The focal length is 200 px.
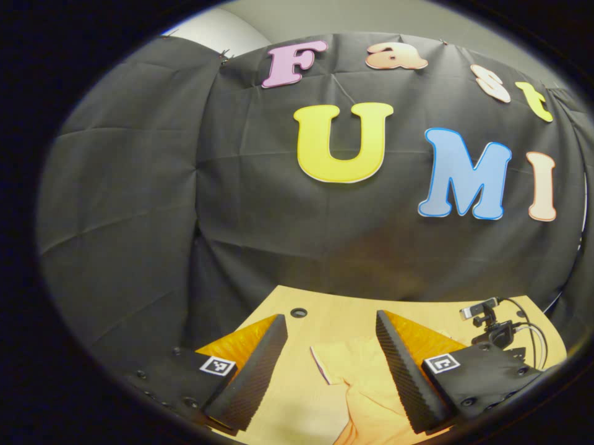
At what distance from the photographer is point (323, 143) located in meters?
0.671

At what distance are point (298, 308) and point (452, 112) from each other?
102.4 centimetres

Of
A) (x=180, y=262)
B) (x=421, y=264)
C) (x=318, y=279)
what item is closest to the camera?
(x=421, y=264)

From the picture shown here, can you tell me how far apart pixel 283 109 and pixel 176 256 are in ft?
2.966

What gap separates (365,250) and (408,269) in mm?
182

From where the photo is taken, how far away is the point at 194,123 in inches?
34.03

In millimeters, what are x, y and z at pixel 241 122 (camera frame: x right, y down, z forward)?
(-290, -538, 815)

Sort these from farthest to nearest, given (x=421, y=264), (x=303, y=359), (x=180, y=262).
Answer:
(x=180, y=262)
(x=421, y=264)
(x=303, y=359)

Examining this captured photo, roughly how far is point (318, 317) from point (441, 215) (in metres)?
0.577

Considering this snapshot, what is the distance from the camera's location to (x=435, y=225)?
0.548m

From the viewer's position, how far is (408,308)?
0.591m

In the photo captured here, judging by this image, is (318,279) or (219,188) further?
(219,188)

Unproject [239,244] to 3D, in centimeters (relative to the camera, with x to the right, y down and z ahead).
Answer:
(-26.2, 10.9, 85.6)

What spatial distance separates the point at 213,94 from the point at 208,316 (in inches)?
58.45

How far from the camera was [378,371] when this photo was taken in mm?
329

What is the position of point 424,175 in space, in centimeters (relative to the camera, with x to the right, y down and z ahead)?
(41.7, -18.2, 54.0)

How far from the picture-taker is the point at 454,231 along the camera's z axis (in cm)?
52.5

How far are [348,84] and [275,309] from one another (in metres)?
1.047

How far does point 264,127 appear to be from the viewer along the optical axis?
0.766 m

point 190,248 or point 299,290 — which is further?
point 190,248

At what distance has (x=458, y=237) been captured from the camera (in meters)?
0.522

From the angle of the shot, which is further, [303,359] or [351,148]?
[351,148]

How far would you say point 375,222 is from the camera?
0.625 metres
